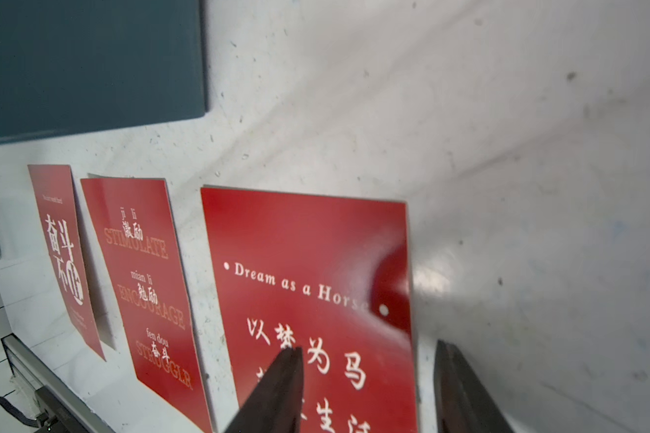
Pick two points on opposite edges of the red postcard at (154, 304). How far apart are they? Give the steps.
Actual size ≈ 13.7 cm
Endpoints: (122, 178), (182, 413)
Apparent size = sqrt((182 - 122)^2 + (413 - 178)^2) = 243 px
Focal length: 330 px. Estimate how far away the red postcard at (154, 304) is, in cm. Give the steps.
Distance from the camera = focal length * actual size / apparent size = 330 * 13.7 / 243 = 18.6 cm
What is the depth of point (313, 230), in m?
0.113
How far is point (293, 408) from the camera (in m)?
0.084
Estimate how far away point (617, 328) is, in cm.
7.1
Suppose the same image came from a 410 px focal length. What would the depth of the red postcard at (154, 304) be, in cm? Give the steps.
Distance from the camera = focal length * actual size / apparent size = 410 * 13.7 / 243 = 23.1 cm
